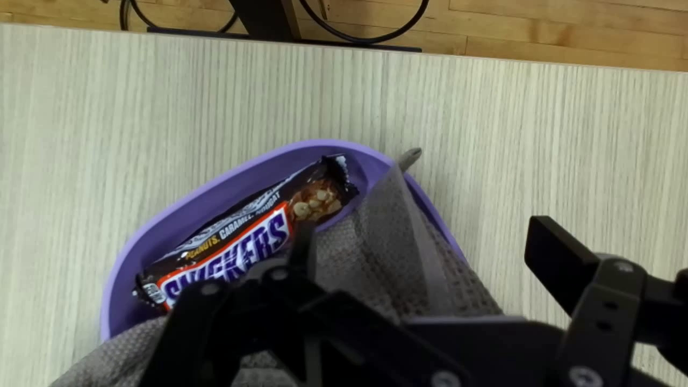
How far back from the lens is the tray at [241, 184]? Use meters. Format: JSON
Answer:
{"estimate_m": 0.210}
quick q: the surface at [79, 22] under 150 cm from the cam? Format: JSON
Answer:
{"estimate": true}
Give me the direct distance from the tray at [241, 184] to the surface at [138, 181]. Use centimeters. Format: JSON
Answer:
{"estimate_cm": 6.8}
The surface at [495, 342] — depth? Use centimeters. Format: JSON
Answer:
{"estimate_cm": 8.6}
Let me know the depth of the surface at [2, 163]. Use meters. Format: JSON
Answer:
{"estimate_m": 0.226}
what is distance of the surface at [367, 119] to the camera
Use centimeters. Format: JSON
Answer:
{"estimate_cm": 23.2}
